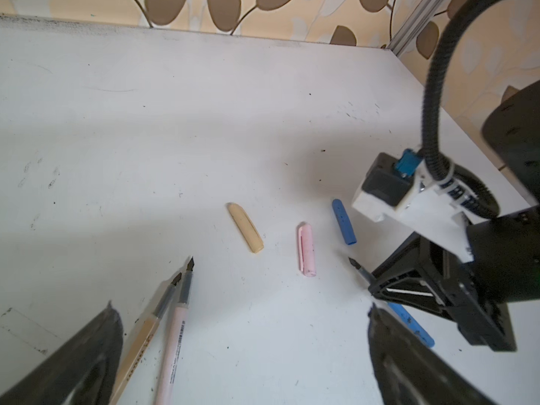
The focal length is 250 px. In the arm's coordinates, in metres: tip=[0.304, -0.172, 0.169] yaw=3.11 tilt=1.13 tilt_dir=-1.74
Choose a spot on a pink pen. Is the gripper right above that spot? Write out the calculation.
Pink pen: at (172, 341)
Going straight down, the gripper lands at: (189, 358)
Gap right in the image ≈ -0.015 m
Gap up in the image ≈ 0.012 m
Image right, in the arm's axes = (cos(yaw), sin(yaw)) = (cos(3.11), sin(3.11)) = (-1.000, 0.032)
Image up, in the arm's axes = (-sin(yaw), cos(yaw)) = (-0.032, -1.000)
Move = gap right × image right + gap up × image up = -0.015 × (-1.000, 0.032) + 0.012 × (-0.032, -1.000) = (0.015, -0.012) m
Target = tip + move = (0.304, -0.172) + (0.015, -0.012) = (0.319, -0.184) m
Length of the move = √(0.015² + (-0.012)²) = 0.019 m
Lined up (within 0.02 m)? 0.019 < 0.02, so yes
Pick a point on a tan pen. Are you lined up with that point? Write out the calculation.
Tan pen: at (140, 345)
Going straight down, the gripper lands at: (189, 358)
Gap right in the image ≈ -0.040 m
Gap up in the image ≈ 0.008 m
Image right, in the arm's axes = (cos(yaw), sin(yaw)) = (cos(3.11), sin(3.11)) = (-1.000, 0.032)
Image up, in the arm's axes = (-sin(yaw), cos(yaw)) = (-0.032, -1.000)
Move = gap right × image right + gap up × image up = -0.040 × (-1.000, 0.032) + 0.008 × (-0.032, -1.000) = (0.040, -0.009) m
Target = tip + move = (0.304, -0.172) + (0.040, -0.009) = (0.344, -0.181) m
Length of the move = √(0.040² + (-0.009)²) = 0.041 m
Lined up (within 0.02 m)? 0.041 ≥ 0.02, so no
